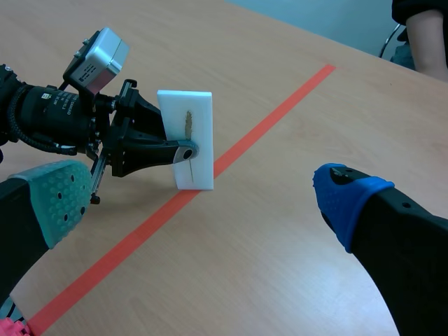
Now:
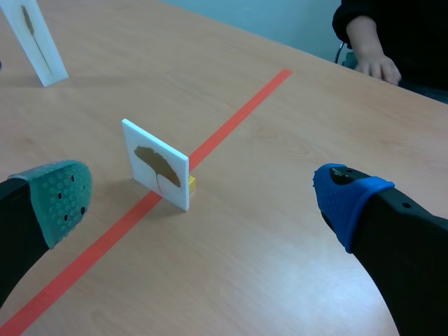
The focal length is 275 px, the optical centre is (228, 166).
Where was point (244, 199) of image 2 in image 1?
[283, 197]
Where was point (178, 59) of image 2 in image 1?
[219, 52]
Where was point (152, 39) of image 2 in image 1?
[194, 31]
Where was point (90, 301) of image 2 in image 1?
[129, 287]
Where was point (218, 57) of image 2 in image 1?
[259, 51]
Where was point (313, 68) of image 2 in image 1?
[360, 64]
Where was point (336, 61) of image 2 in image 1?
[381, 56]
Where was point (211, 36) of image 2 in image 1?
[253, 29]
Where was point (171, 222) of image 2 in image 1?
[208, 216]
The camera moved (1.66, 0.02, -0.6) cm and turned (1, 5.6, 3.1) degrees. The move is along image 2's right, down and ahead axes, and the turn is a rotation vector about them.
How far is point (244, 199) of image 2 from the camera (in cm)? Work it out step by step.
Match in image 1: (283, 197)
Lens distortion: small
With the camera's turn undone = (283, 197) rotated by (-1, -5.6, -3.1) degrees = (257, 199)
Disparity in x = 257 - 244 = 13 px
Pixels from centre = 257 - 228 = 29 px
Depth = (focal length * move right - pixels from centre * move ahead) / disparity = (275 * 1.66 - 29 * (-0.6)) / 13 = (456.5 - (-17.4)) / 13 = 473.9 / 13 = 36.5 cm
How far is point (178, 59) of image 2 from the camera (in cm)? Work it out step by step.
Match in image 1: (219, 52)
Lens distortion: small
With the camera's turn undone = (219, 52) rotated by (-1, -5.6, -3.1) degrees = (186, 58)
Disparity in x = 186 - 178 = 8 px, too small to triangulate
Estimated depth ≈ 56.5 cm
